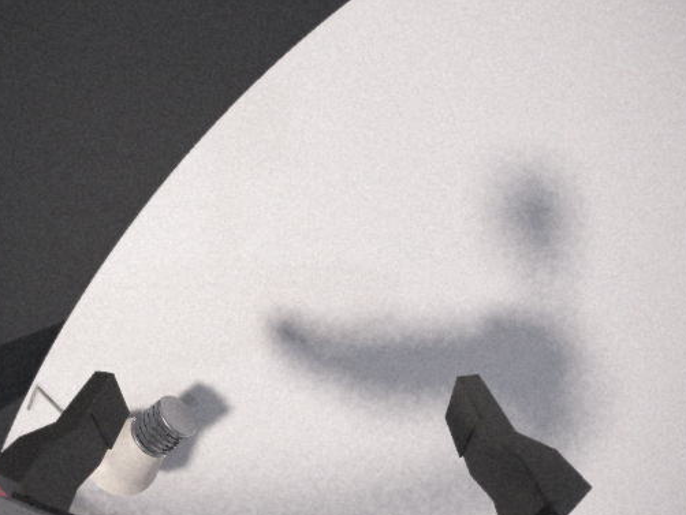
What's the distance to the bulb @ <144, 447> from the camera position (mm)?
143
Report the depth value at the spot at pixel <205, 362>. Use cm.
17.8
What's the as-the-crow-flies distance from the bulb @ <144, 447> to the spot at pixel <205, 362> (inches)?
2.3
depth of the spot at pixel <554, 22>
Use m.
0.183
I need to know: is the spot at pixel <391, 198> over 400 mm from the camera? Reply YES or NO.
NO
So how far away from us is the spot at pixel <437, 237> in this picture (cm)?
18.4
